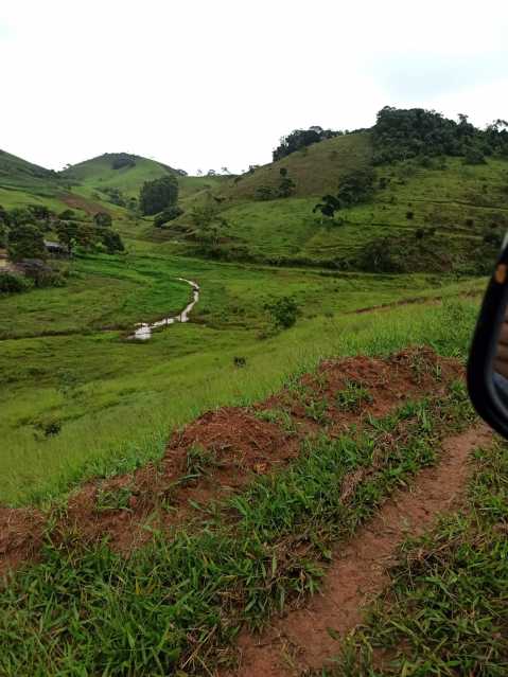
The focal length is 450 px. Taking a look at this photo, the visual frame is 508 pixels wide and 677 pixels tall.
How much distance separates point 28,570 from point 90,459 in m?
2.48

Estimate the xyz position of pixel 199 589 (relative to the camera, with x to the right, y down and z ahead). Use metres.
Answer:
(-0.32, 1.49, 2.64)

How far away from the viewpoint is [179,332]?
3775cm

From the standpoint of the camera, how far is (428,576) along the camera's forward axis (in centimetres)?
253

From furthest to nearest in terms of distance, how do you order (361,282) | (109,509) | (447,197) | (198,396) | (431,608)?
(447,197) → (361,282) → (198,396) → (109,509) → (431,608)

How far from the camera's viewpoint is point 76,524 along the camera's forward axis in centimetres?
327

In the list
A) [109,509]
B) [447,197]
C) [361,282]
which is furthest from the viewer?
[447,197]

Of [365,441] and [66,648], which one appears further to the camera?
[365,441]

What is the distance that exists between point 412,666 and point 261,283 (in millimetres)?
53102

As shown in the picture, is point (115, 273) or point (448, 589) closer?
point (448, 589)

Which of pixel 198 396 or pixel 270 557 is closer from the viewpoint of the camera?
pixel 270 557

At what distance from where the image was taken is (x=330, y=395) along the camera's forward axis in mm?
4887

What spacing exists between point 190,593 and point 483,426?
3.12m

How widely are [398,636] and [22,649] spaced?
6.50ft

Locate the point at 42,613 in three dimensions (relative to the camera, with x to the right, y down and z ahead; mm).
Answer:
(-1238, 1618, 2621)

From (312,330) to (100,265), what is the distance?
49550mm

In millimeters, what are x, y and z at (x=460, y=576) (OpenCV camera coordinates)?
(1157, 1336, 2500)

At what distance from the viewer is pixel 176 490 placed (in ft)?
11.5

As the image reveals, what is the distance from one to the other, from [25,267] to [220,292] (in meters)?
23.8

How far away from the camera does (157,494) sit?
349 centimetres

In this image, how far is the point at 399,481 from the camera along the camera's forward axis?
134 inches

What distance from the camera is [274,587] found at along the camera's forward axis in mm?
2635

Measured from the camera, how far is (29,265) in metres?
54.2
